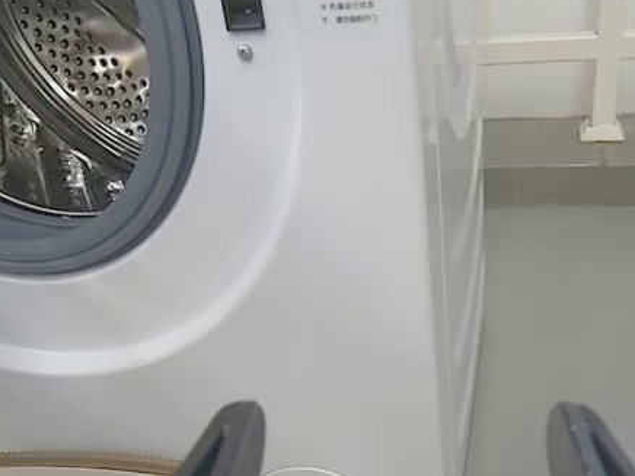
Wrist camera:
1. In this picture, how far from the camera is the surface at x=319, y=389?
Approx. 491 mm
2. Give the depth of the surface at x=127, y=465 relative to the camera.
Approx. 568 mm
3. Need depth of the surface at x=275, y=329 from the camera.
Approx. 474 mm
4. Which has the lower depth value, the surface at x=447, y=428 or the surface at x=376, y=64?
The surface at x=376, y=64
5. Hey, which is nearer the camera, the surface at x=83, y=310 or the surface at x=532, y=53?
The surface at x=83, y=310
